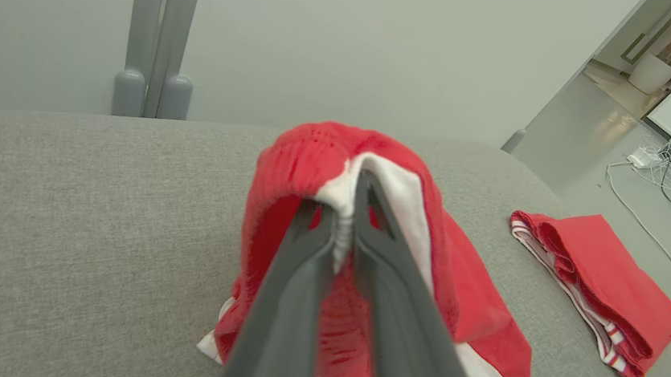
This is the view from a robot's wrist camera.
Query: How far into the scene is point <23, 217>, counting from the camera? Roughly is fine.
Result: About 22 cm
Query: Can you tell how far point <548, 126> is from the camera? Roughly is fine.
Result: About 221 cm
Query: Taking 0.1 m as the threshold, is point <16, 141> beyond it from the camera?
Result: Yep
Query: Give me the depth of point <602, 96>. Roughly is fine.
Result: About 348 cm
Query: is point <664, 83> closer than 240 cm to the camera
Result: Nope
